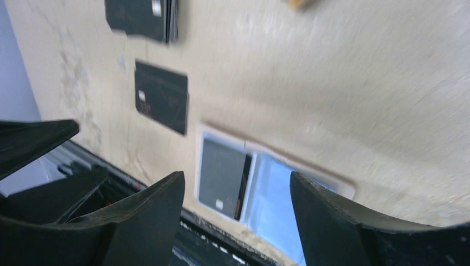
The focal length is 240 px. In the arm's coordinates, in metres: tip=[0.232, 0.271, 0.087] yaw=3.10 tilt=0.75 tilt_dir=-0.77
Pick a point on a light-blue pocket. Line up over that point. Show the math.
Light-blue pocket: pixel (279, 194)
Going straight down, the gripper lands at: (287, 142)
Gap right in the picture ≈ -0.003 m
Gap up in the picture ≈ -0.051 m
Picture right, in the arm's axes = (cos(yaw), sin(yaw)) = (cos(3.10), sin(3.10)) = (-0.999, 0.042)
Picture up, in the arm's axes = (-sin(yaw), cos(yaw)) = (-0.042, -0.999)
Move = gap right * picture right + gap up * picture up = -0.003 * (-0.999, 0.042) + (-0.051) * (-0.042, -0.999) = (0.005, 0.051) m
New position = tip + move = (0.232, 0.271) + (0.005, 0.051) = (0.237, 0.322) m
Distance to move = sqrt(0.005^2 + 0.051^2) = 0.051 m
Lined up to begin with (within 0.02 m)? 0.051 >= 0.02, so no
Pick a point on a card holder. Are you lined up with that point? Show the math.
Card holder: pixel (260, 183)
Going straight down, the gripper lands at: (287, 142)
Gap right in the picture ≈ -0.024 m
Gap up in the picture ≈ -0.048 m
Picture right, in the arm's axes = (cos(yaw), sin(yaw)) = (cos(3.10), sin(3.10)) = (-0.999, 0.042)
Picture up, in the arm's axes = (-sin(yaw), cos(yaw)) = (-0.042, -0.999)
Move = gap right * picture right + gap up * picture up = -0.024 * (-0.999, 0.042) + (-0.048) * (-0.042, -0.999) = (0.026, 0.047) m
New position = tip + move = (0.232, 0.271) + (0.026, 0.047) = (0.258, 0.318) m
Distance to move = sqrt(0.026^2 + 0.047^2) = 0.054 m
Lined up (within 0.02 m)? 0.054 >= 0.02, so no
